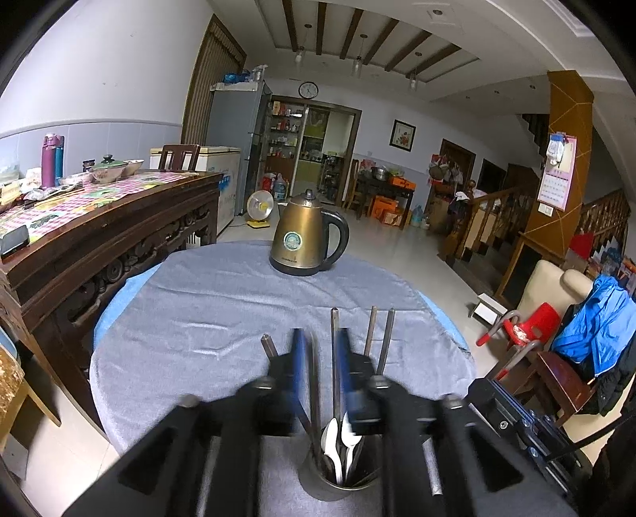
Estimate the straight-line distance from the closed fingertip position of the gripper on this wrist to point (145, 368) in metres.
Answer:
0.344

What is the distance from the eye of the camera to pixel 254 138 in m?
2.648

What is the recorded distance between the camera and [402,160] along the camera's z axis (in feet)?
13.967

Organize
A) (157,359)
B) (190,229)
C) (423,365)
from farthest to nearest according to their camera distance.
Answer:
(190,229), (423,365), (157,359)

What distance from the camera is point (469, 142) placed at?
12.949ft

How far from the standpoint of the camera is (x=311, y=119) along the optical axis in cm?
413.0

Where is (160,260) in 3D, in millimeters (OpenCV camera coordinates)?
(-466, -38, 617)

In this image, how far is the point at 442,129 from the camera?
388.5cm

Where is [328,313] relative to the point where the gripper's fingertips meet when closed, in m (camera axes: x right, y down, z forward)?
(0.025, 0.057, 0.415)

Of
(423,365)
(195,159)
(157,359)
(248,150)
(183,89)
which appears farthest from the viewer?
(248,150)

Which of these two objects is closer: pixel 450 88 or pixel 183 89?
pixel 183 89

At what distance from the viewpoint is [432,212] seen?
451.3cm

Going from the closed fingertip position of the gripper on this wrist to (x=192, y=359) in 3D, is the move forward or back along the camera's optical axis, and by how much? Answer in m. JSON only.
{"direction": "forward", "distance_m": 0.218}

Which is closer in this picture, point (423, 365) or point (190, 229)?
point (423, 365)

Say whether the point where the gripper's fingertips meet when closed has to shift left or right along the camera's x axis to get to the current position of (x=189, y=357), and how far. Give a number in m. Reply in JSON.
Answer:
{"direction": "left", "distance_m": 0.214}

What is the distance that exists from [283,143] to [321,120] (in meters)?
0.909

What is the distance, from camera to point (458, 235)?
2872 mm

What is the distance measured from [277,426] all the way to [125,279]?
593 mm

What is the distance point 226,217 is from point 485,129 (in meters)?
5.465

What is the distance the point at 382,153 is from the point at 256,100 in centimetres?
278.1

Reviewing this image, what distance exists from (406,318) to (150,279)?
2.123 feet

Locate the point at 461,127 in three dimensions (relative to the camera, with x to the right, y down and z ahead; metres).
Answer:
(3.028, -3.068, 3.792)

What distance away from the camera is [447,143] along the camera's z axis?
4.020 m

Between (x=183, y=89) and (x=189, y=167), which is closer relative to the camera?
(x=189, y=167)

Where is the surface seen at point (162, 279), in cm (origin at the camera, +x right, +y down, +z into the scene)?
(-38.0, 1.6, 51.4)

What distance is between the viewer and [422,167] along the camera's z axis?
4292 mm

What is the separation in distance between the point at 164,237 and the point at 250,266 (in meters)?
0.286
